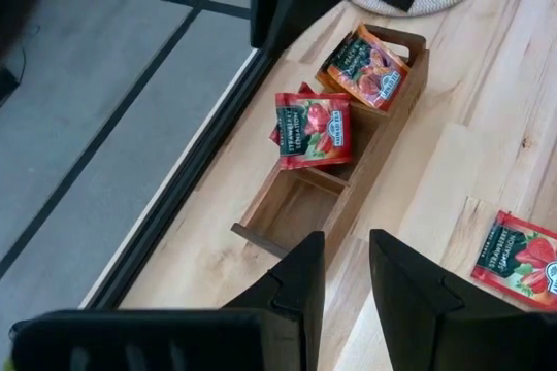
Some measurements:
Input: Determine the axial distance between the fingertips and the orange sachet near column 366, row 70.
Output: 24 cm in the pointing direction.
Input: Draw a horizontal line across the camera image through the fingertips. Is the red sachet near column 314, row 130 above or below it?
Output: In the camera image, the red sachet near column 314, row 130 is above the fingertips.
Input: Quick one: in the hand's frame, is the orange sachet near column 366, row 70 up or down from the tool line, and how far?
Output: Go 5 cm up.
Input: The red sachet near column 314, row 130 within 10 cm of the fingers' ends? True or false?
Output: false
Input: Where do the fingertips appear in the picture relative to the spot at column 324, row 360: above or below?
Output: In the picture, the fingertips are above the spot at column 324, row 360.
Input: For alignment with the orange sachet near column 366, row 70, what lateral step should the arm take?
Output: Something like 3 cm right.
